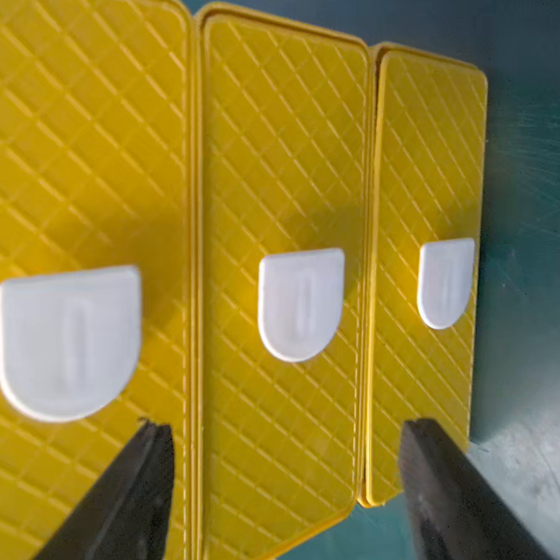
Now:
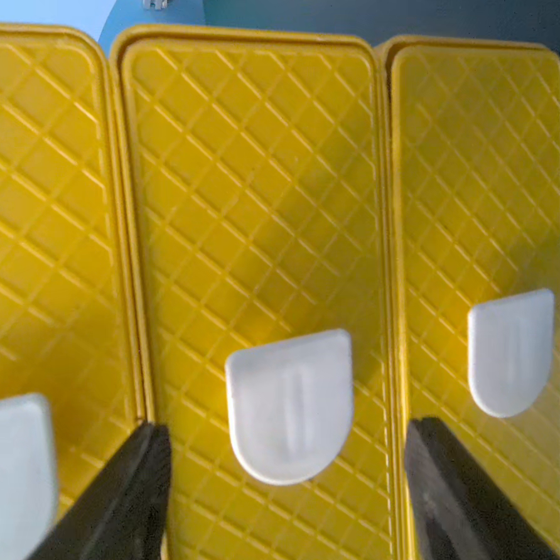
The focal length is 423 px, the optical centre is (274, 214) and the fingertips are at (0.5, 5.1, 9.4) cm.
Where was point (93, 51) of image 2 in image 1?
[185, 16]
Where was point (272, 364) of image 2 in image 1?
[292, 267]
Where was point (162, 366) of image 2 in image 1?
[210, 265]
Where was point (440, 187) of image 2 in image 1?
[405, 156]
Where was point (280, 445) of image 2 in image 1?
[291, 329]
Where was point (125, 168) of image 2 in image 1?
[199, 108]
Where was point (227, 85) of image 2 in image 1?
[272, 58]
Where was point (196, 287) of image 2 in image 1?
[238, 207]
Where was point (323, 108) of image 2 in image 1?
[334, 86]
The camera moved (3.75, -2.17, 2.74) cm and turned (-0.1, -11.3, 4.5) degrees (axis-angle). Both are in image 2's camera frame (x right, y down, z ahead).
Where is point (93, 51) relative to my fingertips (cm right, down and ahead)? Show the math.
In image 1: (185, 16)
Lens distortion: small
Corrected for the turn = (185, 16) rotated by (0.1, 11.3, -4.5) degrees = (255, 24)
Parallax in x = 255 - 93 = 162 px
Pixels from centre = 255 - 274 = -19 px
Depth = (focal length * move right - pixels from centre * move ahead) / parallax = (423 * 3.75 - (-19) * 2.74) / 162 = (1586.25 - (-52.06)) / 162 = 1638.31 / 162 = 10.1 cm
Right of the camera ≈ -4.3 cm
Down from the camera ≈ -3.6 cm
Offset = (right, down, depth) - fingertips = (-4.3, -3.6, 10.1) - (0.5, 5.1, 9.4) = (-4.8, -8.7, 0.7) cm
Between the fingers? no
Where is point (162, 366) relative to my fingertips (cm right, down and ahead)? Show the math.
In image 1: (210, 265)
Lens distortion: small
Corrected for the turn = (210, 265) rotated by (0.1, 11.3, -4.5) degrees = (298, 265)
Parallax in x = 298 - 162 = 136 px
Pixels from centre = 298 - 274 = 24 px
Depth = (focal length * move right - pixels from centre * move ahead) / parallax = (423 * 3.75 - 24 * 2.74) / 136 = (1586.25 - 65.76) / 136 = 1520.49 / 136 = 11.2 cm
Right of the camera ≈ -3.0 cm
Down from the camera ≈ 3.7 cm
Offset = (right, down, depth) - fingertips = (-3.0, 3.7, 11.2) - (0.5, 5.1, 9.4) = (-3.5, -1.4, 1.8) cm
Between the fingers? no
